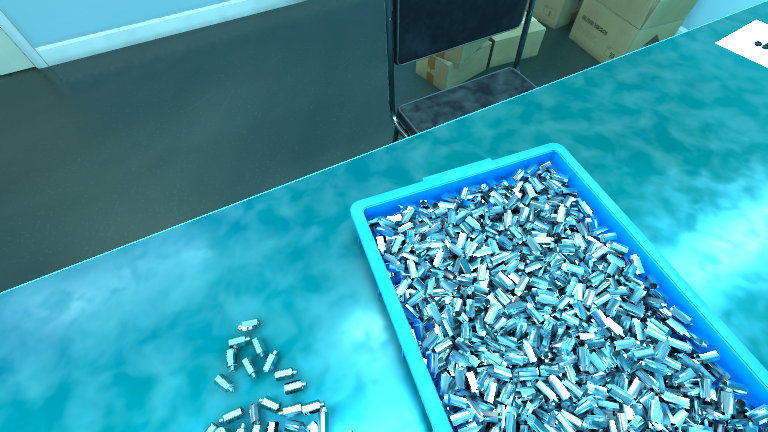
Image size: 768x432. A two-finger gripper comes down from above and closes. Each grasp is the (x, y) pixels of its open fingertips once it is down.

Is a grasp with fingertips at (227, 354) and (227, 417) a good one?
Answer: No

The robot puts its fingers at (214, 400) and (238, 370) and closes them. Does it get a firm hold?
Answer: No

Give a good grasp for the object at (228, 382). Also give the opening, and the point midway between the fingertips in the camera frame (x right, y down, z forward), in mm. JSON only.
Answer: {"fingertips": [[213, 376], [241, 393]], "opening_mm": 37, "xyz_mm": [-159, 171, 368]}

